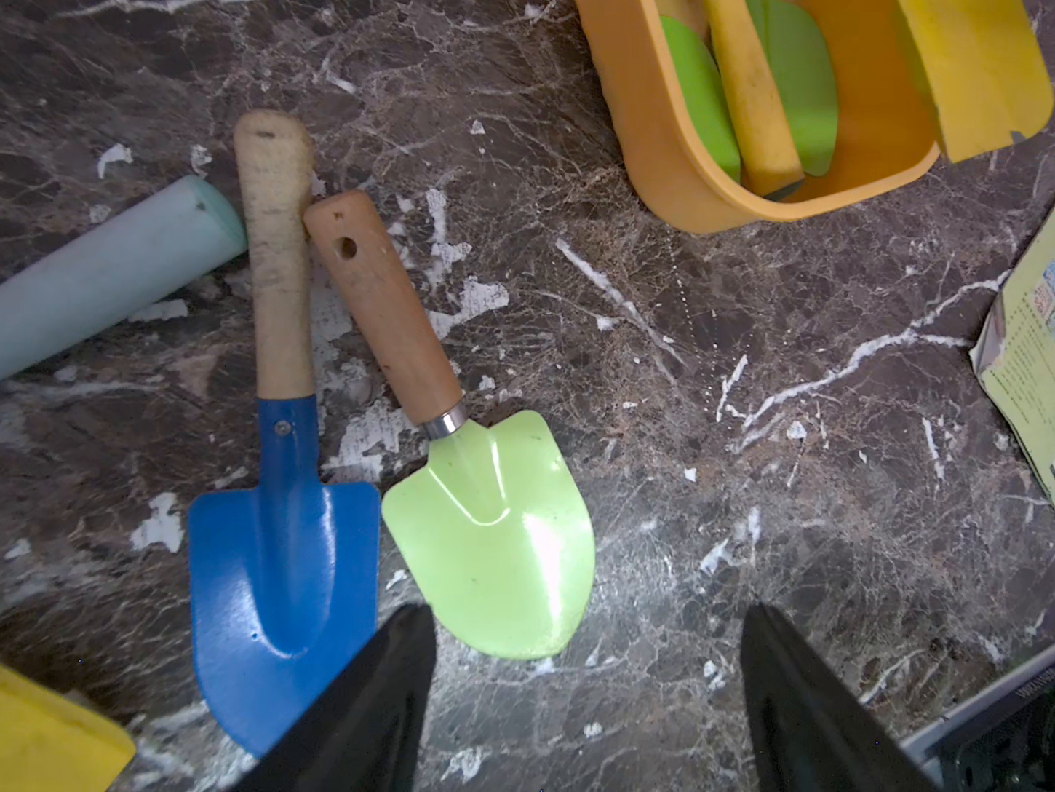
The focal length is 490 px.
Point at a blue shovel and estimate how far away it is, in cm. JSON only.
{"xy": [284, 541], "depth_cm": 17.5}
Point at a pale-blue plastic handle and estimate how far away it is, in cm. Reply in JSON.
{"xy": [177, 235], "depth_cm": 15.0}
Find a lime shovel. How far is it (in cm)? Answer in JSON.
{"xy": [488, 523], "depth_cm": 20.6}
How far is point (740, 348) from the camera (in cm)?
26.4
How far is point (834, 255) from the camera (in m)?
0.294
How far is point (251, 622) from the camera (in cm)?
17.4
